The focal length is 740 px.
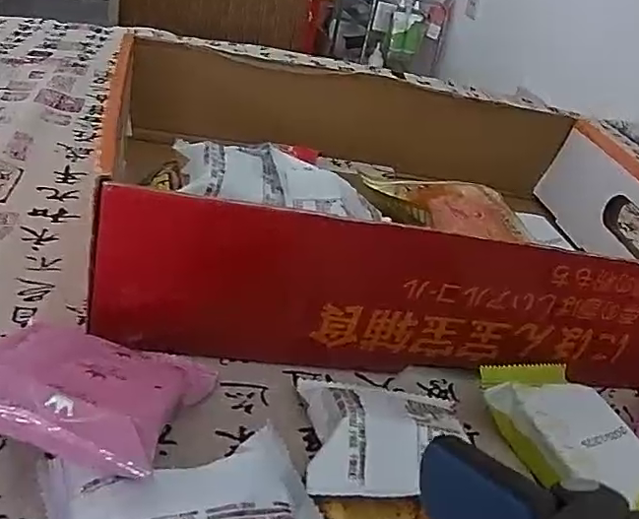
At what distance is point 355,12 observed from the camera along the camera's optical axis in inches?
89.99

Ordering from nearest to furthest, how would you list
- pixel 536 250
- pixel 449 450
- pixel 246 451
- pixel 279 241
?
pixel 449 450 → pixel 246 451 → pixel 279 241 → pixel 536 250

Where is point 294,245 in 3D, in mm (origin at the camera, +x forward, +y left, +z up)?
(262, 9, 5)

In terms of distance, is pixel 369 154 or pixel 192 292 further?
pixel 369 154

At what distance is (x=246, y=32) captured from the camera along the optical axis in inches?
51.04

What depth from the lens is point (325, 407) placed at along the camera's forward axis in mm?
258

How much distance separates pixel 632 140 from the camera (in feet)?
2.793

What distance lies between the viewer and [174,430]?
24.7 centimetres

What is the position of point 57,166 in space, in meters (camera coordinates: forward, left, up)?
(0.404, 0.150, 0.054)

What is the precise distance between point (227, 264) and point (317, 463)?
0.266ft

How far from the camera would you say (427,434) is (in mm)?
234

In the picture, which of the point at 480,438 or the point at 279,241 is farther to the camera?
the point at 480,438

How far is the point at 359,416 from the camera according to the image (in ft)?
0.776

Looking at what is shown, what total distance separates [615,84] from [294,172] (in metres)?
1.316

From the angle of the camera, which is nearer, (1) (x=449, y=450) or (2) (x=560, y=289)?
(1) (x=449, y=450)

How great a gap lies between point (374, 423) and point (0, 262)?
18.2 centimetres

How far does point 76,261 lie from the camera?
0.324 meters

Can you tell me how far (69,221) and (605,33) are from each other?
1.410 m

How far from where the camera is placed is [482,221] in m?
0.413

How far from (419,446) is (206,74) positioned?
300 millimetres

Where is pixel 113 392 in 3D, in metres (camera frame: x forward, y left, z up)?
(0.210, 0.060, -0.040)

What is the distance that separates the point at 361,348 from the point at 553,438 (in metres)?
0.085

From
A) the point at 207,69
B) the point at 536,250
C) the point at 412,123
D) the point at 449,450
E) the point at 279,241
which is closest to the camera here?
the point at 449,450
